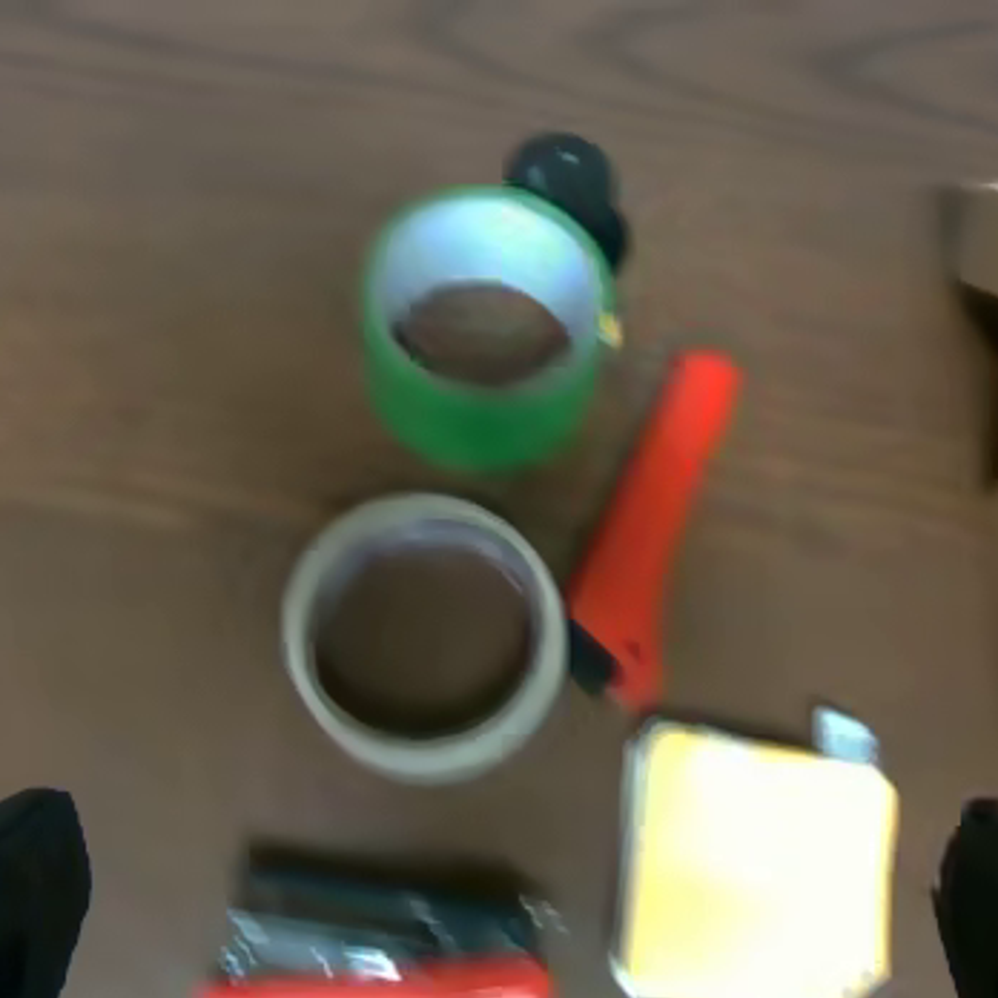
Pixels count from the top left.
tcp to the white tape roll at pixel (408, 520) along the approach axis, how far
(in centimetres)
22.1
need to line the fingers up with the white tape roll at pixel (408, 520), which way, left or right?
left
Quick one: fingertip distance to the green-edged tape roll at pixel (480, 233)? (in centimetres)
28.4
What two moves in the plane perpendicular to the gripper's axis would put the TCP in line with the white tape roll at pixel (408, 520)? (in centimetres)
3.4 to the left, 7.3 down
